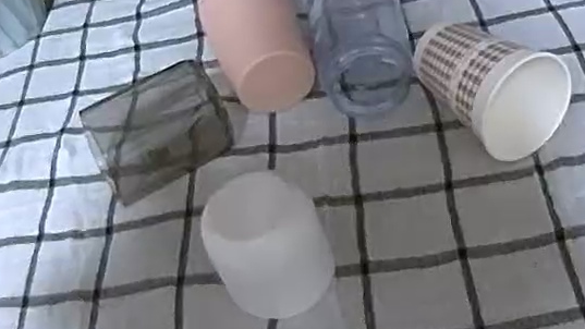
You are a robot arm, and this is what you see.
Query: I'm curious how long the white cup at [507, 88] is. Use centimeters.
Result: ~9.9 centimeters
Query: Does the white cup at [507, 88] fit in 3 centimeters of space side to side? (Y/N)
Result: N
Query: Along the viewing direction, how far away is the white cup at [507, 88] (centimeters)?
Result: ~38.5 centimeters
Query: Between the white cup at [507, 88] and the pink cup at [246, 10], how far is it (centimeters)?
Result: ~20.2 centimeters
